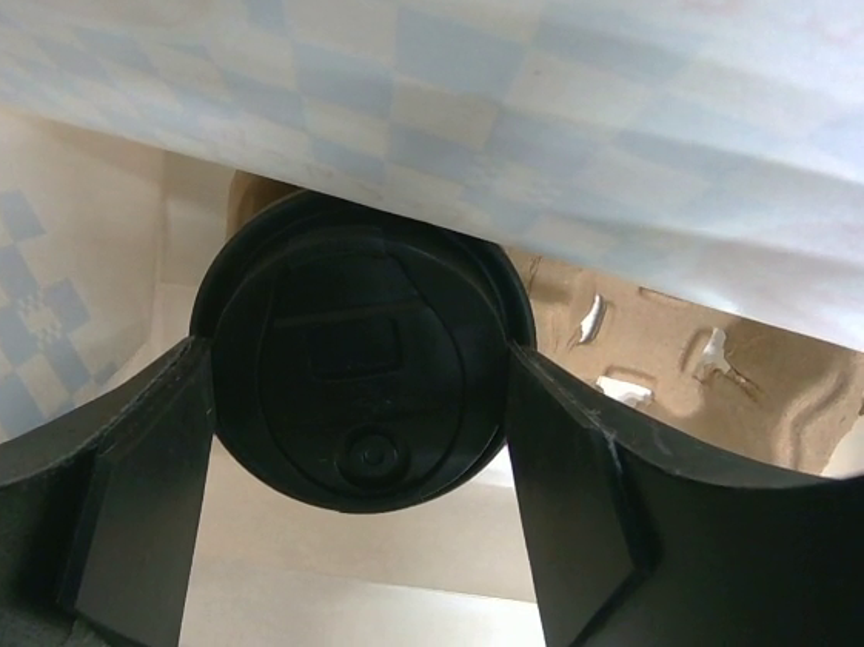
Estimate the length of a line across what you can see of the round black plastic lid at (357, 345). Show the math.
Physical span ≈ 7.5 cm
Opposite edges: (310, 503), (396, 216)
Span in the image = √((396 − 310)² + (503 − 216)²) = 300 px
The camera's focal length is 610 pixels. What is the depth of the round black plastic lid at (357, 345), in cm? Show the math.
Depth = focal length × physical span / span in the image = 610 × 7.5 / 300 = 15.2 cm
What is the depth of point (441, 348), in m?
0.143
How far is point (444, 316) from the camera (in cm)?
14.2
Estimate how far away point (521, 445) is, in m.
0.128
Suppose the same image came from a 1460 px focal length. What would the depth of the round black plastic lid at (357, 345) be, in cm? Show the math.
Depth = focal length × physical span / span in the image = 1460 × 7.5 / 300 = 36.5 cm
